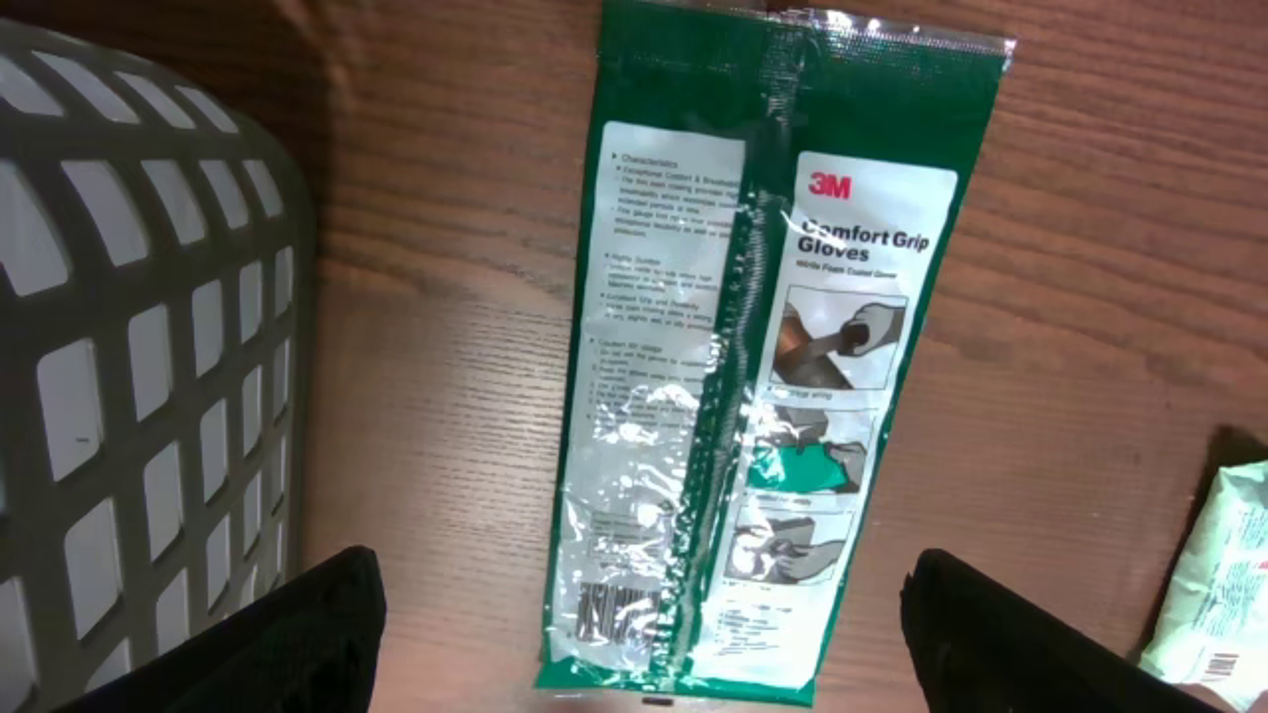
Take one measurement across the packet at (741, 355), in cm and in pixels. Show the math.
True size ≈ 13.3 cm
Opposite edges: (573, 335), (903, 375)
Size in pixels = √((903 − 573)² + (375 − 335)²) = 332 px
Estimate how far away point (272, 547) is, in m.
0.23
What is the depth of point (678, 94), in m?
0.22
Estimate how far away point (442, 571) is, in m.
0.30
